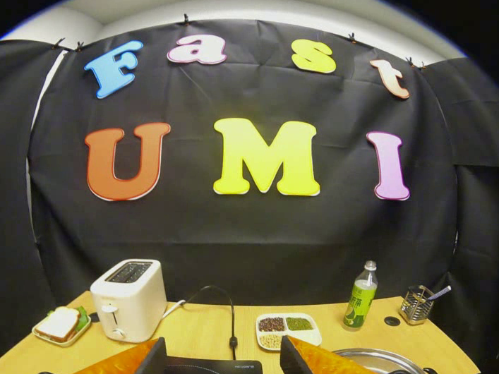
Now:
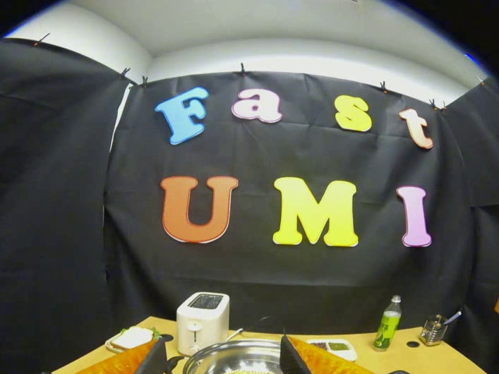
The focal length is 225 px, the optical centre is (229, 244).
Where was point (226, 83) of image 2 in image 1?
[166, 33]
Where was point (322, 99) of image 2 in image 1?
[276, 41]
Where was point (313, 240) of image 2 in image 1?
[264, 189]
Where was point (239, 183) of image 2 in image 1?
[172, 129]
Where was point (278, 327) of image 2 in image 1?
[224, 298]
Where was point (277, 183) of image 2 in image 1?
[217, 124]
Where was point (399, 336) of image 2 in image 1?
[375, 309]
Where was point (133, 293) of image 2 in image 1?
[70, 266]
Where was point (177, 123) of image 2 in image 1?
[106, 77]
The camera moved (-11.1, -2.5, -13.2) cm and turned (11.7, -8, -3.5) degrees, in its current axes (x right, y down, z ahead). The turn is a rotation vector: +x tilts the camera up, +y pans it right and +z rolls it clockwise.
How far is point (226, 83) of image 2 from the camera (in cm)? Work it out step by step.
In image 1: (166, 33)
Lens distortion: too large to triangulate
Estimated depth ~ 86.3 cm
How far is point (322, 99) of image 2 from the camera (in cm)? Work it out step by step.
In image 1: (276, 41)
Lens distortion: too large to triangulate
Estimated depth ~ 79.9 cm
